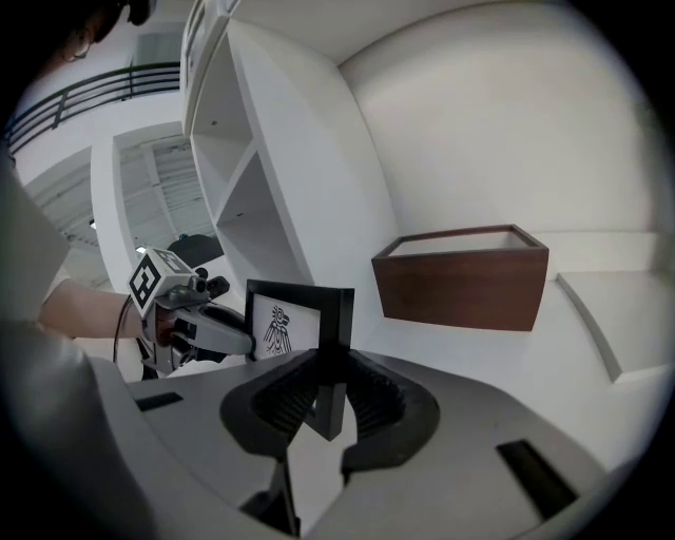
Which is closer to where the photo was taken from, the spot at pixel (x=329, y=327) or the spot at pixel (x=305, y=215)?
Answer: the spot at pixel (x=329, y=327)
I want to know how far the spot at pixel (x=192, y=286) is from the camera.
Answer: 7.1 inches
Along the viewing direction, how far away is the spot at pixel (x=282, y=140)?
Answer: 4.5 inches
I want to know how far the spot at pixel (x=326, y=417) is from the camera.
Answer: 3.8 inches
